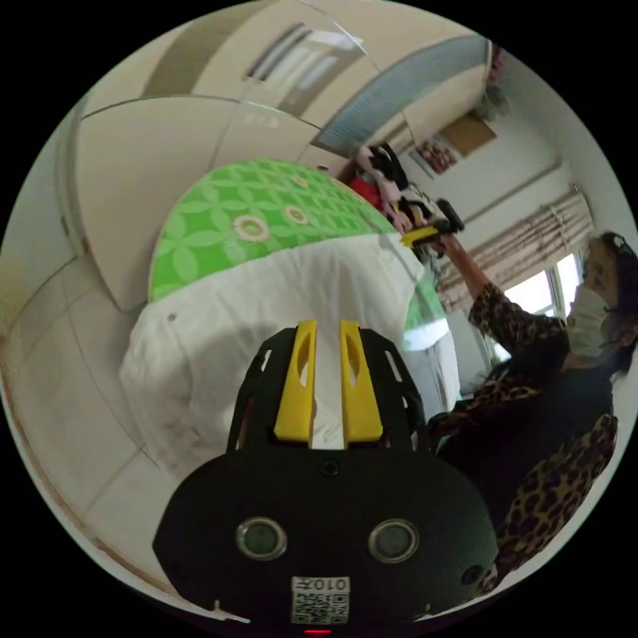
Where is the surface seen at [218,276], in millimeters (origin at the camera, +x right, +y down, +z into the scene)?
(-156, -75, 255)

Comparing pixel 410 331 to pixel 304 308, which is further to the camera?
pixel 410 331

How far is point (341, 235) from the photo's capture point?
54.6 centimetres

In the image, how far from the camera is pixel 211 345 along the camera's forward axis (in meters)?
0.217

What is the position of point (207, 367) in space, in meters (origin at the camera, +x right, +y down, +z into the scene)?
(-0.141, 0.052, 0.203)

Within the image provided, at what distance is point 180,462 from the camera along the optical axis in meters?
0.135

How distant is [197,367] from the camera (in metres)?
0.195

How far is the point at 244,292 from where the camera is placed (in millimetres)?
273

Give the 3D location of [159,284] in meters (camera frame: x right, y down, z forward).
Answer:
(-0.223, -0.058, 0.198)

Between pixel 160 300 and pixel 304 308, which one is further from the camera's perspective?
pixel 304 308

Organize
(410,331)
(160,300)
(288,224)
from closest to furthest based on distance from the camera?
(160,300)
(288,224)
(410,331)

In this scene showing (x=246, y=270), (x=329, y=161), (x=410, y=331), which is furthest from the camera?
(x=329, y=161)

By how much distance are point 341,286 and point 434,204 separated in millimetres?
2043

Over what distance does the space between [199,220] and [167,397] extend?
11.46 inches

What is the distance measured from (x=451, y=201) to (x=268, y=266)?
8.882 ft

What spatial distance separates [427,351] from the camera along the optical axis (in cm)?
60.3

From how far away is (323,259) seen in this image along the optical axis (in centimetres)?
42.6

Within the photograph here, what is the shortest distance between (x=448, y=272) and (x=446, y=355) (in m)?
1.948

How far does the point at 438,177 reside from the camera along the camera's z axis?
1641mm

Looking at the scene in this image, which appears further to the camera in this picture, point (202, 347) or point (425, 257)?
point (425, 257)

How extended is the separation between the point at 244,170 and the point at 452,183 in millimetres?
2623

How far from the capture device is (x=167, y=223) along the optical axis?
0.731 ft

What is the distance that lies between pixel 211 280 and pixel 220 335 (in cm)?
8.8
